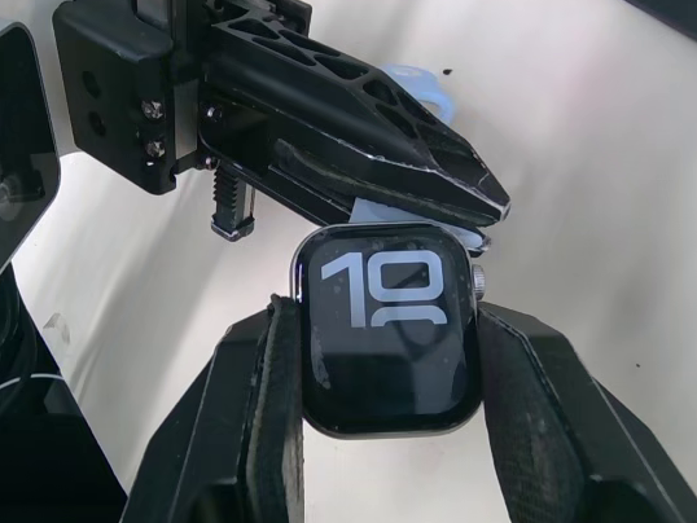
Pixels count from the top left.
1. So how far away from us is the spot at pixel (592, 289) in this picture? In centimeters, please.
15.2 cm.
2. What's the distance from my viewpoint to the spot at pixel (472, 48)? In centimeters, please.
19.5 cm.
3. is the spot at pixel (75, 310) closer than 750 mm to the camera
Yes.
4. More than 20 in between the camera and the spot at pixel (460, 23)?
No.
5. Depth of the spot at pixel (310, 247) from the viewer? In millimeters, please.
96 mm.
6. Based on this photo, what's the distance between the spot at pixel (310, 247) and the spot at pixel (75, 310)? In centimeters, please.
29.4 cm.
